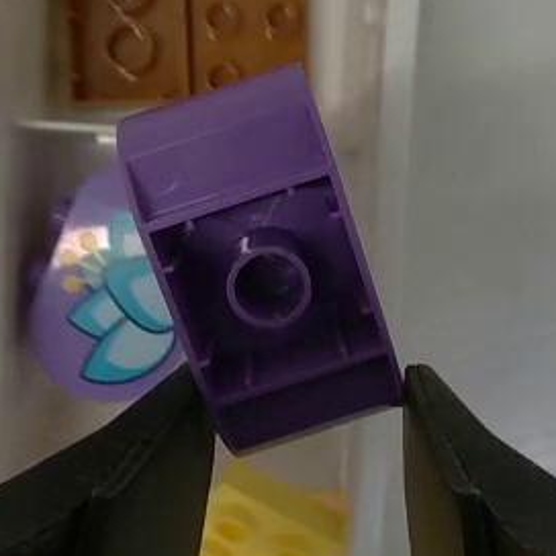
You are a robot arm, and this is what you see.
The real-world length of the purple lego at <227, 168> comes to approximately 57 millimetres.
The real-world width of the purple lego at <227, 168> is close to 31 millimetres.
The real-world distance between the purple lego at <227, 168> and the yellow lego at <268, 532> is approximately 102 millimetres.
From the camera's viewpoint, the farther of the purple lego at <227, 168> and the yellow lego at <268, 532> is the yellow lego.
